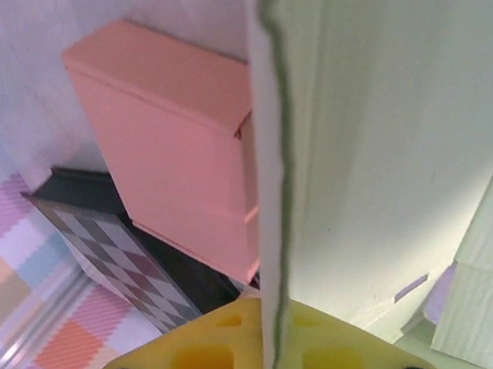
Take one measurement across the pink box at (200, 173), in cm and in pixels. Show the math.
True span ≈ 17.1 cm
Endpoints: (139, 26), (246, 282)
Apparent span = sqrt((246 - 139)^2 + (282 - 26)^2) = 277 px
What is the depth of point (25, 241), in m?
0.658
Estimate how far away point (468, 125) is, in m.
0.140
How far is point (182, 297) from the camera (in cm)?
40.4
